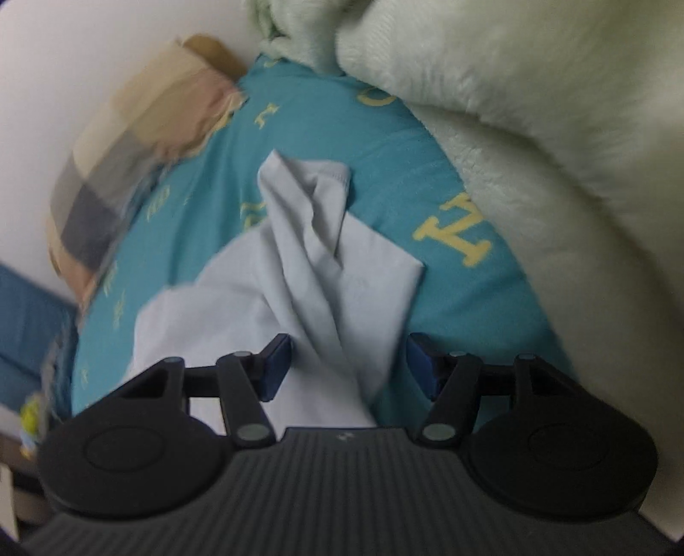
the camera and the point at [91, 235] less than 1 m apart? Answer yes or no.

yes

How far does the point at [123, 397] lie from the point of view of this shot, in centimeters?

That's 6.1 cm.

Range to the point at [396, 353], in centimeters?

I'd estimate 13.8 cm.

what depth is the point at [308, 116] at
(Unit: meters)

Depth: 0.306 m.

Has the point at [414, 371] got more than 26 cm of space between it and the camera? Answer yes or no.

no

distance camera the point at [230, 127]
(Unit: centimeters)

That's 47.2 cm.

